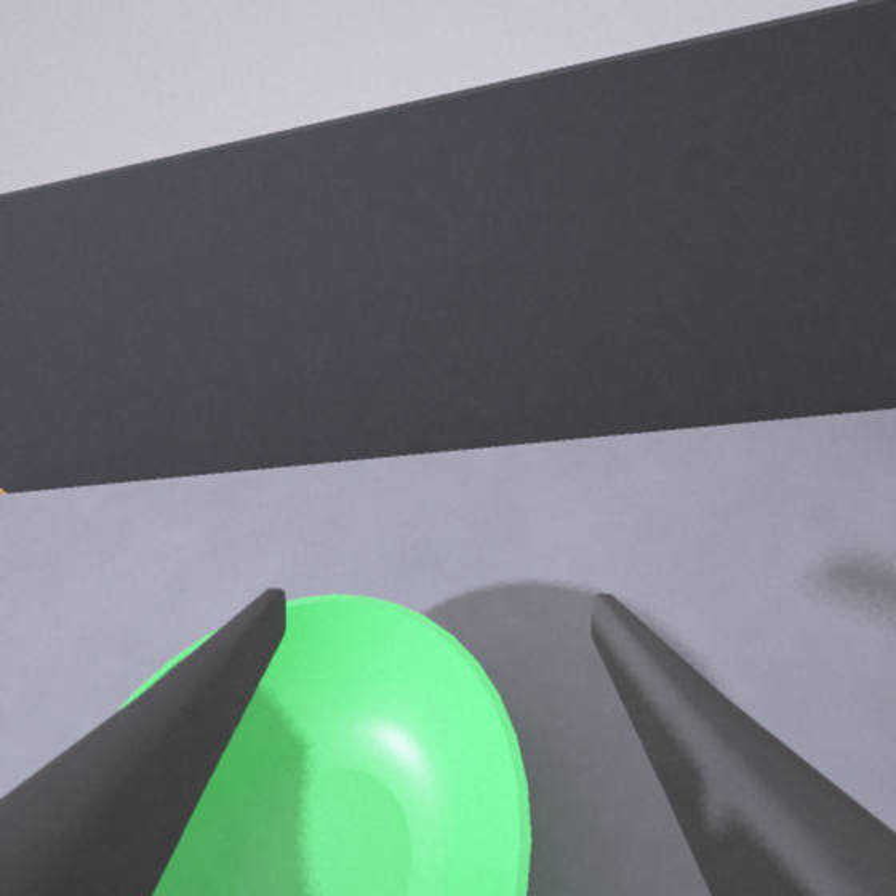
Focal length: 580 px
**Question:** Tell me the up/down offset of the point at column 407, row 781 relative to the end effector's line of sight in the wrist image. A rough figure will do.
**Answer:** down by 101 millimetres

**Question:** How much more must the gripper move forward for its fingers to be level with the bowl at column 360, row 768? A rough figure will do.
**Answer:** 74 millimetres

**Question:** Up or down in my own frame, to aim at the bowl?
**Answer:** down

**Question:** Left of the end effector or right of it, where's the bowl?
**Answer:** left

